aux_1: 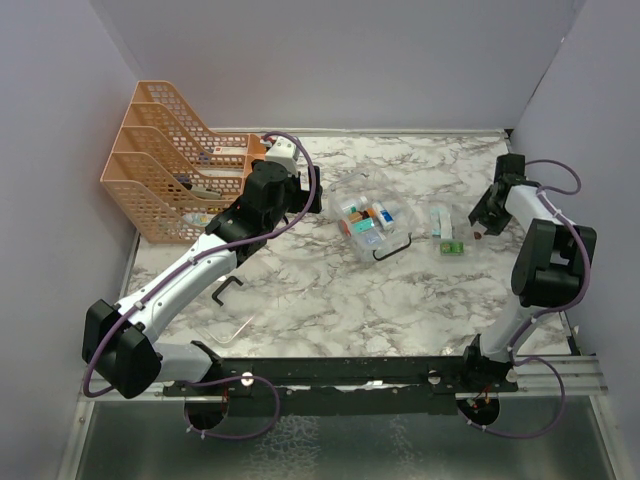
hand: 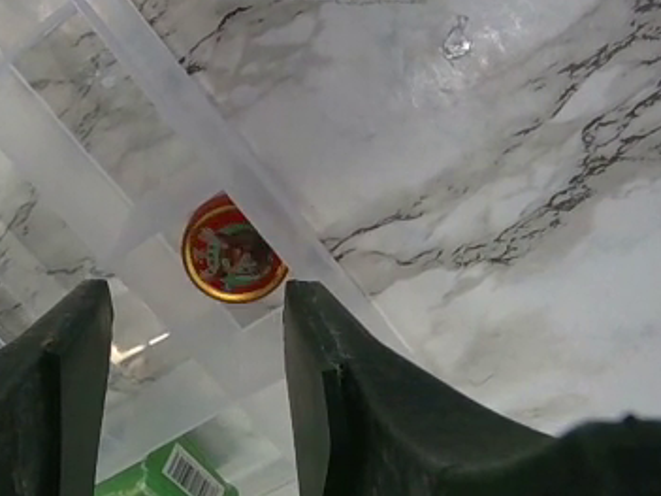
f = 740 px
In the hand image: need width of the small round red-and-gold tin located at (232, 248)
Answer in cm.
2.4cm
